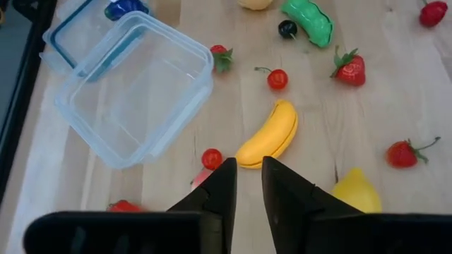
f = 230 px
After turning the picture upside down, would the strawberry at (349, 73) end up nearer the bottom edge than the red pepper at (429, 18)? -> no
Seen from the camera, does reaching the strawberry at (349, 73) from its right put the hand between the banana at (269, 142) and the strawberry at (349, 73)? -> no
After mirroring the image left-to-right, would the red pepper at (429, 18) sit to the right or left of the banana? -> left
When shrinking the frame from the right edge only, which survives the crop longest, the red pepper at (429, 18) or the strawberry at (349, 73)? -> the strawberry
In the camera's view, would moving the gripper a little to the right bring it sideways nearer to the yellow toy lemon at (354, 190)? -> yes
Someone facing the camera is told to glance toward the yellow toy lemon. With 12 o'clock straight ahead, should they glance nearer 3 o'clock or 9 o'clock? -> 9 o'clock
